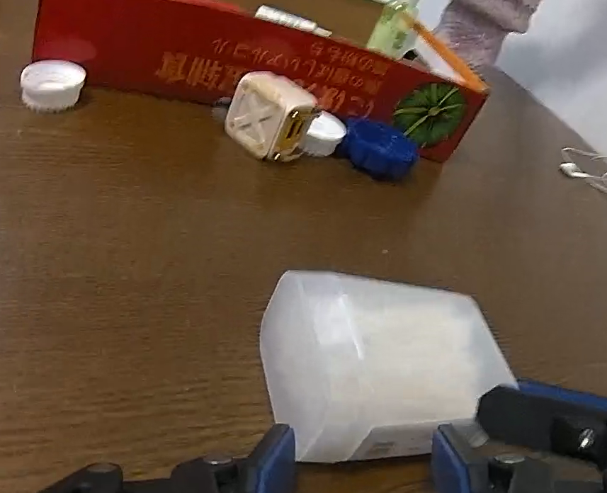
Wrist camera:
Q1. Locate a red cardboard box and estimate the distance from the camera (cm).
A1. (242,52), 32.5cm

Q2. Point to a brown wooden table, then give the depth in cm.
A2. (14,273), 19.1cm

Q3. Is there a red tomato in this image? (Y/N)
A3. N.

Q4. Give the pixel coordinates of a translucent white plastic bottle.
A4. (376,365)

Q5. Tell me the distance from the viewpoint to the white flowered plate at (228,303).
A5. I don't see a white flowered plate.

